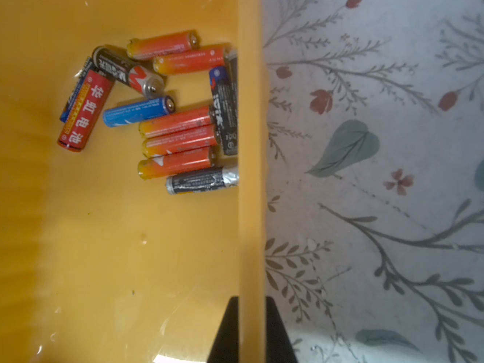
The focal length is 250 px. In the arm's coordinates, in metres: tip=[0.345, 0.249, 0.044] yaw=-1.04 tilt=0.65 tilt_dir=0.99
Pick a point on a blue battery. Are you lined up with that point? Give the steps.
Blue battery: at (149, 109)
Where the gripper would land if lowered straight down: (270, 288)
Offset right in the picture ≈ -0.067 m
Offset up in the picture ≈ 0.089 m
Picture right, in the arm's axes = (cos(yaw), sin(yaw)) = (cos(-1.04), sin(-1.04)) = (0.506, -0.862)
Picture up, in the arm's axes = (-sin(yaw), cos(yaw)) = (0.862, 0.506)
Move = offset right × picture right + offset up × picture up = -0.067 × (0.506, -0.862) + 0.089 × (0.862, 0.506) = (0.043, 0.103) m
Target = tip + move = (0.345, 0.249) + (0.043, 0.103) = (0.388, 0.352) m
Distance to move = √(0.043² + 0.103²) = 0.112 m
Lined up (within 0.02 m)? 0.112 ≥ 0.02, so no
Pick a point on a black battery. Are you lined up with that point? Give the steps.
Black battery: at (220, 83)
Where the gripper would land if lowered straight down: (270, 288)
Offset right in the picture ≈ -0.024 m
Offset up in the picture ≈ 0.098 m
Picture right, in the arm's axes = (cos(yaw), sin(yaw)) = (cos(-1.04), sin(-1.04)) = (0.506, -0.862)
Picture up, in the arm's axes = (-sin(yaw), cos(yaw)) = (0.862, 0.506)
Move = offset right × picture right + offset up × picture up = -0.024 × (0.506, -0.862) + 0.098 × (0.862, 0.506) = (0.072, 0.070) m
Target = tip + move = (0.345, 0.249) + (0.072, 0.070) = (0.417, 0.319) m
Distance to move = √(0.072² + 0.070²) = 0.100 m
Lined up (within 0.02 m)? 0.100 ≥ 0.02, so no
